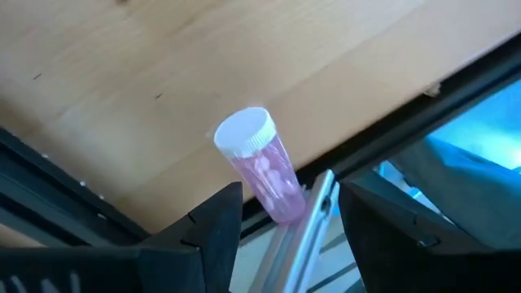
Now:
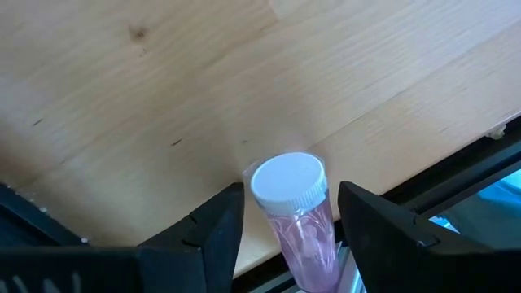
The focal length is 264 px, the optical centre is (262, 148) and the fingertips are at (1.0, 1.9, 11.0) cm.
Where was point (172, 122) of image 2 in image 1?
[153, 78]
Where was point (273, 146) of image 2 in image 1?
[240, 100]
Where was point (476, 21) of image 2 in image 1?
out of view
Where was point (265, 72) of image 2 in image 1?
[230, 34]
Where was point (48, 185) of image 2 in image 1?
[48, 134]
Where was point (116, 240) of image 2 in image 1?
[110, 184]
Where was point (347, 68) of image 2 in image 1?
[298, 31]
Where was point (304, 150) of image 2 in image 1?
[264, 104]
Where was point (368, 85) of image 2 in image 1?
[317, 46]
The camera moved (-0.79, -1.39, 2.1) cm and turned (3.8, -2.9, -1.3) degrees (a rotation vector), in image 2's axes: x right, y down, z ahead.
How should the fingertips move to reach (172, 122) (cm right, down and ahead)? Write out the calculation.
Match in image 1: (153, 78)
Lens distortion: small
Without the rotation = (153, 78) rotated by (-3.8, 2.9, 1.3) degrees = (171, 95)
Disparity in y = 95 − 122 = -27 px
Pixels from centre = 95 − 148 = -53 px
Depth = (focal length × move down − pixels from centre × move ahead) / disparity = (264 × (-1.39) − (-53) × 2.1) / (-27) = (-366.96 − (-111.3)) / (-27) = -255.66 / (-27) = 9.5 cm
Right of the camera = (x − centre x) × depth / focal length = (172 − 262) × 9.5 / 264 = -3.2 cm
Down from the camera = (y − centre y) × depth / focal length = (122 − 148) × 9.5 / 264 = -0.9 cm
From the fingertips = (right, down, depth) − fingertips = (-3.2, -0.9, 9.5) − (1.0, 1.9, 11.0) = (-4.2, -2.8, -1.5) cm
Is that point where the fingertips would close? no
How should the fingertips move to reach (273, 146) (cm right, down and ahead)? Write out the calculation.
Match in image 1: (240, 100)
Lens distortion: small
Without the rotation = (240, 100) rotated by (-3.8, 2.9, 1.3) degrees = (254, 118)
Disparity in y = 118 − 146 = -28 px
Pixels from centre = 118 − 148 = -30 px
Depth = (focal length × move down − pixels from centre × move ahead) / disparity = (264 × (-1.39) − (-30) × 2.1) / (-28) = (-366.96 − (-63)) / (-28) = -303.96 / (-28) = 10.9 cm
Right of the camera = (x − centre x) × depth / focal length = (273 − 262) × 10.9 / 264 = 0.5 cm
Down from the camera = (y − centre y) × depth / focal length = (146 − 148) × 10.9 / 264 = -0.1 cm
From the fingertips = (right, down, depth) − fingertips = (0.5, -0.1, 10.9) − (1.0, 1.9, 11.0) = (-0.5, -2.0, -0.1) cm
Is that point where the fingertips would close? no
